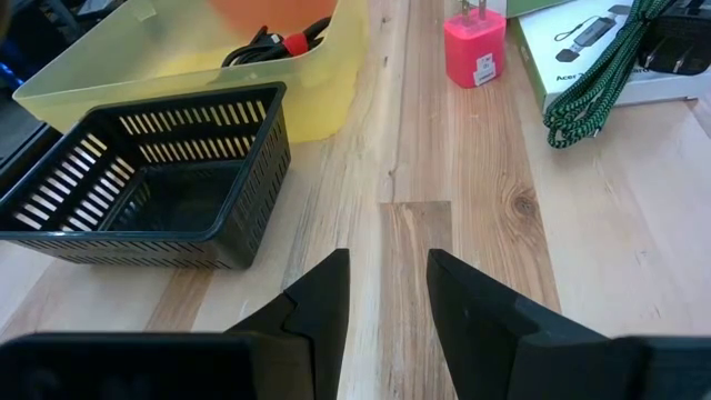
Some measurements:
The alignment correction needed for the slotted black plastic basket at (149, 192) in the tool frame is 0.162 m left and 0.026 m down.
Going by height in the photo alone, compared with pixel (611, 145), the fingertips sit lower.
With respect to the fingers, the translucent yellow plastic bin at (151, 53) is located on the left.
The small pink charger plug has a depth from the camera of 0.232 m.
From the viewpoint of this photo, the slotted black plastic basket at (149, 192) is 0.260 m away.
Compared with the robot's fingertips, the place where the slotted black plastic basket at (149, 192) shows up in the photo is higher.
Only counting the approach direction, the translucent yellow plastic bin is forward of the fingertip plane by 0.322 m.
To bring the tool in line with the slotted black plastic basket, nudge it left.
